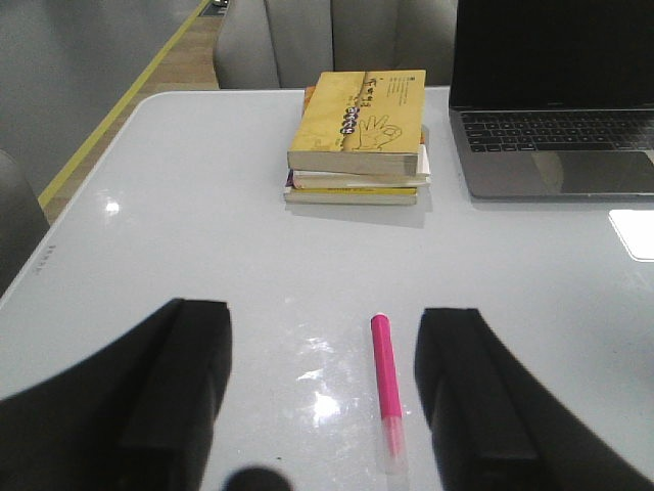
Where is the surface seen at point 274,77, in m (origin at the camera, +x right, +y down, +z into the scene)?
(-0.111, -0.301, 1.040)

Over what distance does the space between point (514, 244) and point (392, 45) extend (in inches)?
25.35

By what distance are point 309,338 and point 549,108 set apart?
0.504 m

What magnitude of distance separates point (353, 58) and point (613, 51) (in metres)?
0.521

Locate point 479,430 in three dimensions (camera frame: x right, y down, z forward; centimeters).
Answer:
(2.3, 3.1, 7.5)

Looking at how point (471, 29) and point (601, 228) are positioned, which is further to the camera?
point (471, 29)

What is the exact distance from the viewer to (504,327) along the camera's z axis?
0.439 metres

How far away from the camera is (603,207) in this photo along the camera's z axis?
0.559 metres

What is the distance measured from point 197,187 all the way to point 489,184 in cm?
35.2

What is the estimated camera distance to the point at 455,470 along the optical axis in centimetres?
8.2

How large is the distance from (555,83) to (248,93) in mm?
459

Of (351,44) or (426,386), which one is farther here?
(351,44)

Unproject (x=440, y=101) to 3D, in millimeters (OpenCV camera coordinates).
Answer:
(172, -184, 766)

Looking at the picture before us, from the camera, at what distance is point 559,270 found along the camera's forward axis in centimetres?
48.9

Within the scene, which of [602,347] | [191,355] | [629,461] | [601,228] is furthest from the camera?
[601,228]

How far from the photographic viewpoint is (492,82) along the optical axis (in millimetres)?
706

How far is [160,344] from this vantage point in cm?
9.3

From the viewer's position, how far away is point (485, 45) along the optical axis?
681mm

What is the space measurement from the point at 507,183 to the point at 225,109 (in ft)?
1.422

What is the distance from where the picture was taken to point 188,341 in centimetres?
9.6

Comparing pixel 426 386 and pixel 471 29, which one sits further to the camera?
pixel 471 29

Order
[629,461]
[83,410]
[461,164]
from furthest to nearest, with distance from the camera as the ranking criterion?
[461,164]
[629,461]
[83,410]

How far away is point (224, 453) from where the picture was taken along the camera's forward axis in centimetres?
36.5
